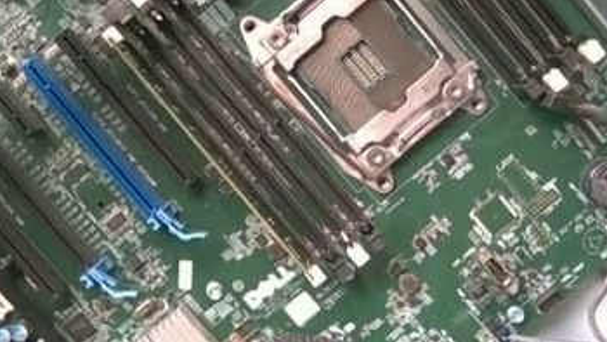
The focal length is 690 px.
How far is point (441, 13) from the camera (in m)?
0.312
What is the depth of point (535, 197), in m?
0.316
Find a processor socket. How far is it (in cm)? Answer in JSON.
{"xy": [356, 56], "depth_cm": 31.2}
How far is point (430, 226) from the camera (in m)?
0.318
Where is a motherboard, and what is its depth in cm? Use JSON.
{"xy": [245, 113], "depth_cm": 31.2}
